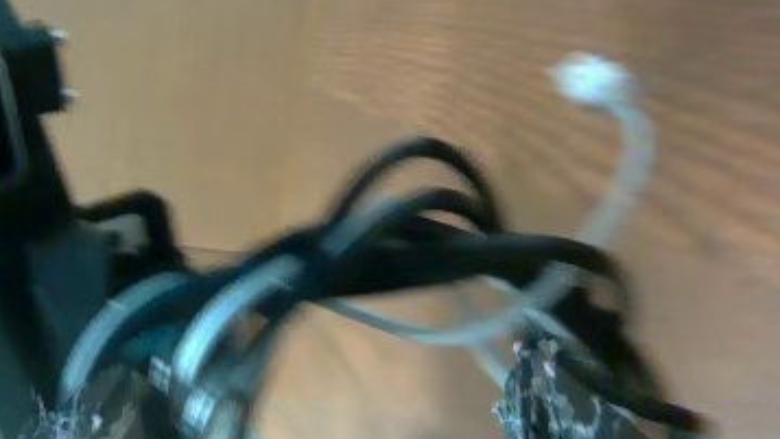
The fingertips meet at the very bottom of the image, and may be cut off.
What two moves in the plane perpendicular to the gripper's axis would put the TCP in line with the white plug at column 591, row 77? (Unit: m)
0.160 to the right, then 0.053 down
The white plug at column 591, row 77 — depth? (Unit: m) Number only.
0.403
